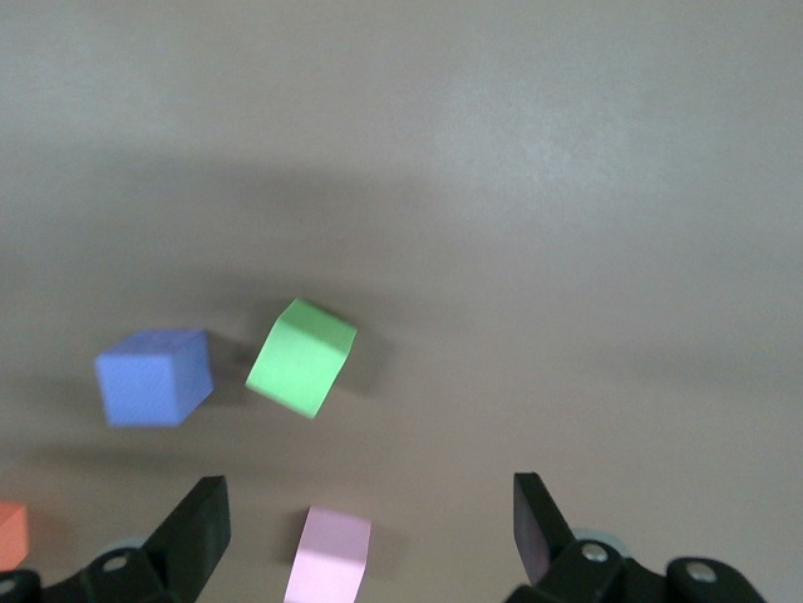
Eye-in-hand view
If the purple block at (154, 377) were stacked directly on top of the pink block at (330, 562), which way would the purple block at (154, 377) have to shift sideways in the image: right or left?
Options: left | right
right
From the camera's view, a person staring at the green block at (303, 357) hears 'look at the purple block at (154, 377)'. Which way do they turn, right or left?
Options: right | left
left
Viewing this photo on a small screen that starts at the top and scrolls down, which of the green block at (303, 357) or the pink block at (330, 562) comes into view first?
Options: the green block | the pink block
the green block
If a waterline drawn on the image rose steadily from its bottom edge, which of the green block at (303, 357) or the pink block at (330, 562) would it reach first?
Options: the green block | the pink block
the pink block
